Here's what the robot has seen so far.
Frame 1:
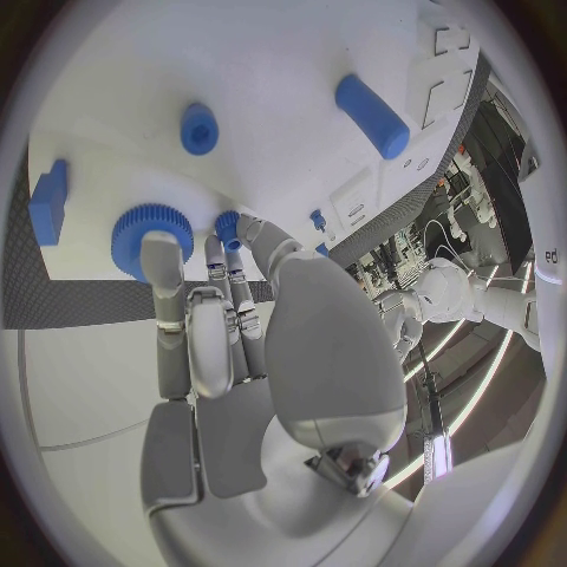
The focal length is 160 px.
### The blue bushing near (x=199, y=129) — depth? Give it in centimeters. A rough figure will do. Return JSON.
{"result_cm": 4}

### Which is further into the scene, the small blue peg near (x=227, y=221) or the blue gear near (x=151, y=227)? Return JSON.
{"result": "small blue peg"}

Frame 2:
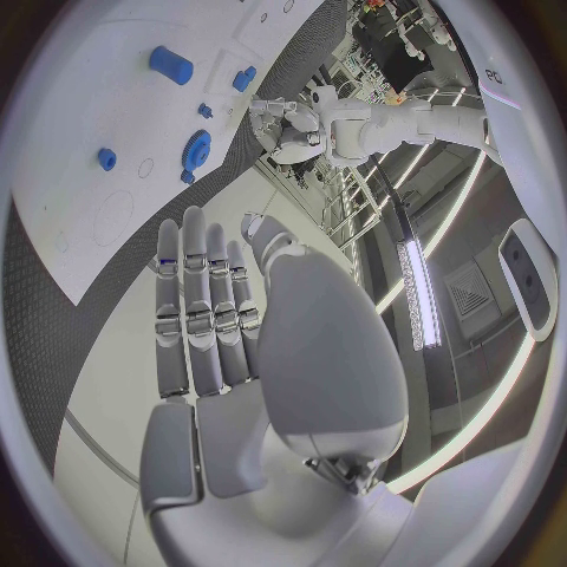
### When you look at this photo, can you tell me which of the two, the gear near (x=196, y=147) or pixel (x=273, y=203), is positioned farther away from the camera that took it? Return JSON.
{"result": "pixel (x=273, y=203)"}

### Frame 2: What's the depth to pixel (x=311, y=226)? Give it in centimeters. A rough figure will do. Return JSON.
{"result_cm": 147}

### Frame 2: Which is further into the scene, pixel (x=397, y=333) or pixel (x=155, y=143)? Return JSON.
{"result": "pixel (x=397, y=333)"}

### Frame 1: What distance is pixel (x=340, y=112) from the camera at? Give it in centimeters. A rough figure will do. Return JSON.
{"result_cm": 7}

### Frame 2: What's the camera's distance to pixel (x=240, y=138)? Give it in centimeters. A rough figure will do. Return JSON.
{"result_cm": 37}

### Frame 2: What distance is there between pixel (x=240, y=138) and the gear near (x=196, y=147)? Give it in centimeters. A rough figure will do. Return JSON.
{"result_cm": 23}

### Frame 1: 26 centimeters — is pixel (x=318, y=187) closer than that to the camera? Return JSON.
{"result": true}

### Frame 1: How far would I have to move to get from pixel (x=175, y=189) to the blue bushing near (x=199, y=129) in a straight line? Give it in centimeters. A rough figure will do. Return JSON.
{"result_cm": 5}

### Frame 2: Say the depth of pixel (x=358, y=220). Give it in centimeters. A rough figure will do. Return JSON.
{"result_cm": 350}

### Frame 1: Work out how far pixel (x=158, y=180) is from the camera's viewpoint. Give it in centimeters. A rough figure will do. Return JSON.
{"result_cm": 7}

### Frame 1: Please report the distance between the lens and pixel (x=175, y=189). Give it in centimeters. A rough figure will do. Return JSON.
{"result_cm": 8}

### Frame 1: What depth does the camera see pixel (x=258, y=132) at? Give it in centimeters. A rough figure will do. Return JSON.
{"result_cm": 7}

